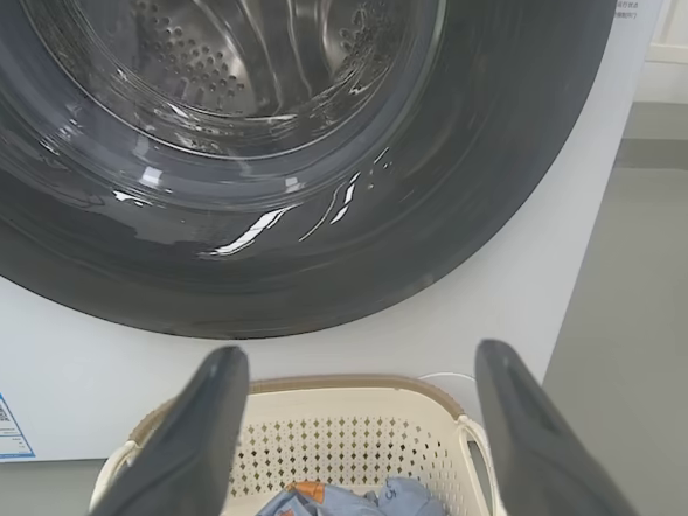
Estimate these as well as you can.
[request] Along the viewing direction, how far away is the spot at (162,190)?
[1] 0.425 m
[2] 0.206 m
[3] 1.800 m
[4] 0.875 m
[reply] [1] 0.425 m
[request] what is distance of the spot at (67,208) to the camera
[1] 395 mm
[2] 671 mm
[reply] [1] 395 mm
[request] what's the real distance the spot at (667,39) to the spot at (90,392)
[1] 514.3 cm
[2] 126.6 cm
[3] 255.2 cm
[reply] [2] 126.6 cm
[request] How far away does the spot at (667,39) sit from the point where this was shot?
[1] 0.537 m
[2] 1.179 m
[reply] [2] 1.179 m
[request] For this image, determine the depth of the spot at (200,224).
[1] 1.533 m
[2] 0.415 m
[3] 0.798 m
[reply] [2] 0.415 m
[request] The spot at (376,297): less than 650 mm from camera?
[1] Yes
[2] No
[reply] [1] Yes
